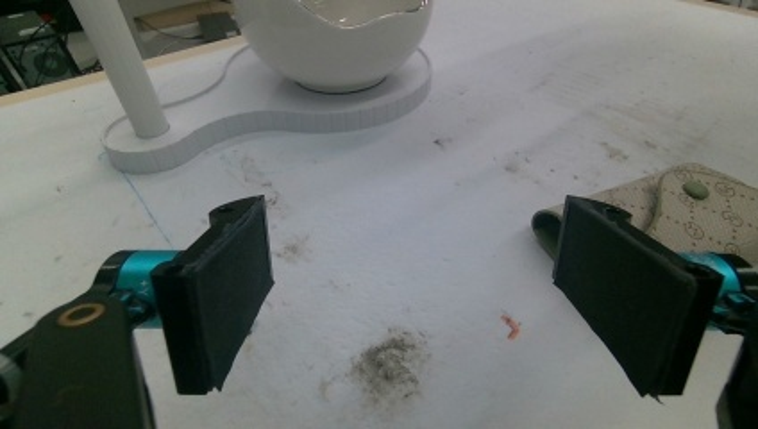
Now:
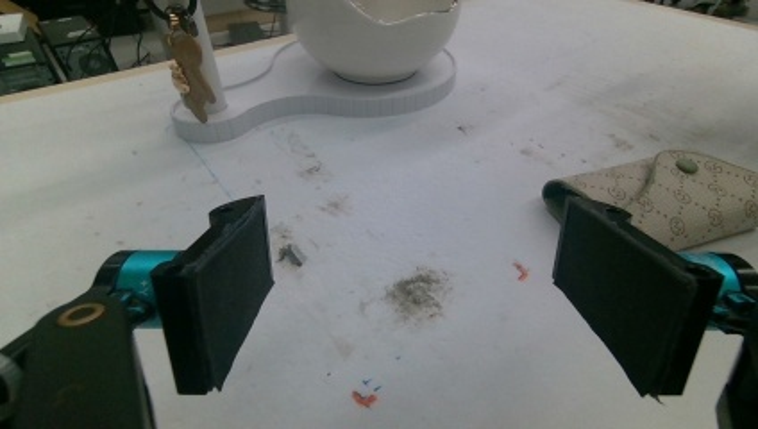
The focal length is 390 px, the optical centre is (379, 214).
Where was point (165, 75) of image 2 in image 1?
[104, 88]
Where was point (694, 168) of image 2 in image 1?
[704, 193]
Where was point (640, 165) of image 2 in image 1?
[642, 188]
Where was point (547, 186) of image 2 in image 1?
[538, 216]
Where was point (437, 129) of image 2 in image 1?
[411, 144]
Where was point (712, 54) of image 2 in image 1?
[702, 43]
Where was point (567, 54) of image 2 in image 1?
[551, 48]
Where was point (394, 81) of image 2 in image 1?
[361, 89]
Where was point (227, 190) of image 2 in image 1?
[167, 234]
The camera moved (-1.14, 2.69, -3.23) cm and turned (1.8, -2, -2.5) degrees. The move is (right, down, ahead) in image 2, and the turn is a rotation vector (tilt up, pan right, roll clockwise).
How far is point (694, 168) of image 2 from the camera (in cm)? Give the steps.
In image 1: (704, 193)
Lens distortion: small
Corrected for the turn = (704, 193) rotated by (-1.8, 2, 2.5) degrees = (728, 220)
Disparity in y = 220 − 168 = 52 px
Pixels from centre = 220 − 214 = 6 px
Depth = (focal length × move down − pixels from centre × move ahead) / disparity = (390 × 2.69 − 6 × (-3.23)) / 52 = (1049.1 − (-19.38)) / 52 = 1068.48 / 52 = 20.5 cm
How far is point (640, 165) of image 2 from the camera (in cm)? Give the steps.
In image 1: (642, 188)
Lens distortion: small
Corrected for the turn = (642, 188) rotated by (-1.8, 2, 2.5) degrees = (663, 212)
Disparity in y = 212 − 165 = 47 px
Pixels from centre = 212 − 214 = -2 px
Depth = (focal length × move down − pixels from centre × move ahead) / disparity = (390 × 2.69 − (-2) × (-3.23)) / 47 = (1049.1 − 6.46) / 47 = 1042.64 / 47 = 22.2 cm
